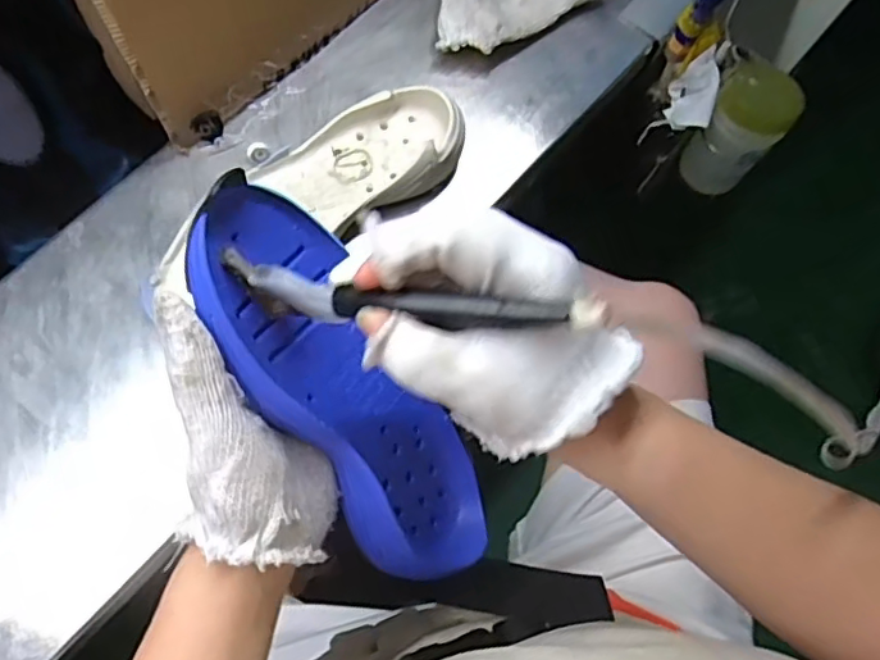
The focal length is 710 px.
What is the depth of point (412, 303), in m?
0.28
